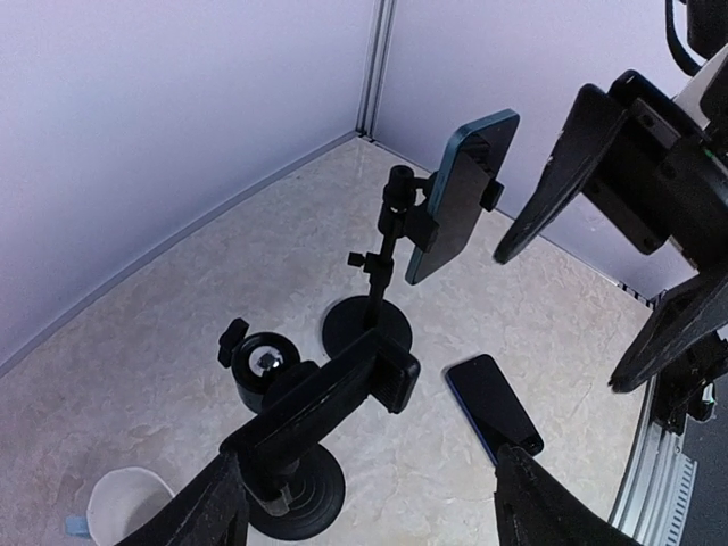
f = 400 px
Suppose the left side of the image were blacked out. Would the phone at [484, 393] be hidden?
no

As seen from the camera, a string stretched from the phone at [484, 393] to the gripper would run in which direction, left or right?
left

